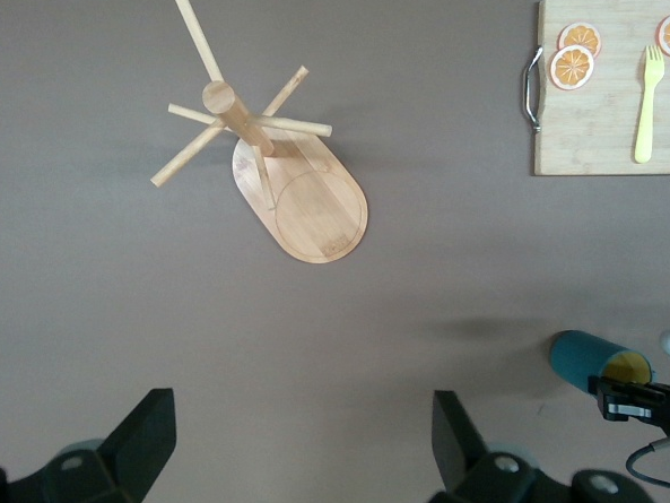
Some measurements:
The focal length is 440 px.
the cup at x=598, y=361 distance from viewpoint: 0.55 metres.
the surface at x=555, y=196 distance from viewpoint: 0.63 metres.
sensor-to-cutting board at x=598, y=111 distance: 0.61 metres.
lens-to-yellow fork at x=646, y=103 distance: 0.60 metres.
range to the surface at x=167, y=28: 0.59 metres.
